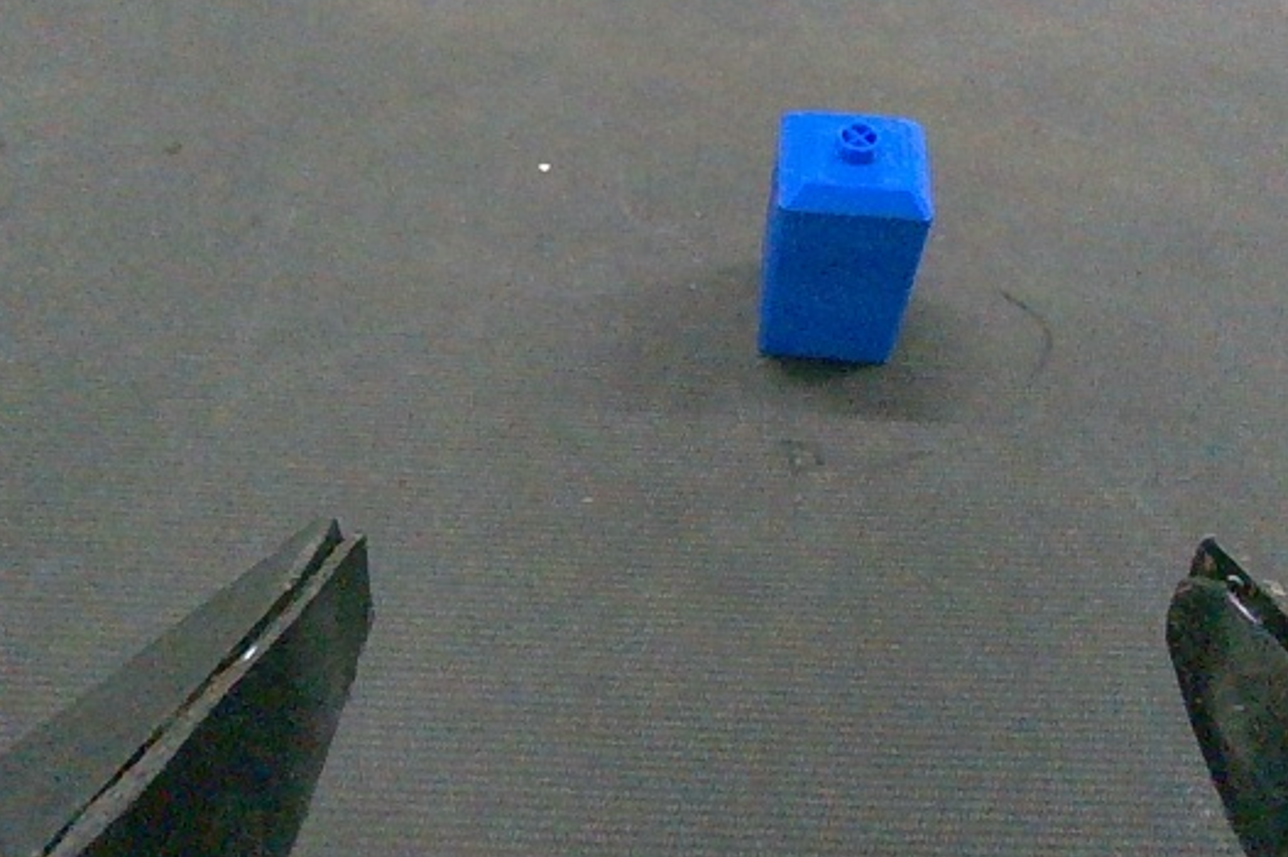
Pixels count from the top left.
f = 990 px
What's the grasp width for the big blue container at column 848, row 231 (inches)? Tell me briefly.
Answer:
The estimated width of the big blue container at column 848, row 231 is 2 inches.
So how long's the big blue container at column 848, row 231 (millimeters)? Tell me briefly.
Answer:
The maximum extent of the big blue container at column 848, row 231 is roughly 80 millimeters.
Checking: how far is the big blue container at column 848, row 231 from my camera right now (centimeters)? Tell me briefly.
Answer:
The camera is separated from the big blue container at column 848, row 231 by 28 centimeters.
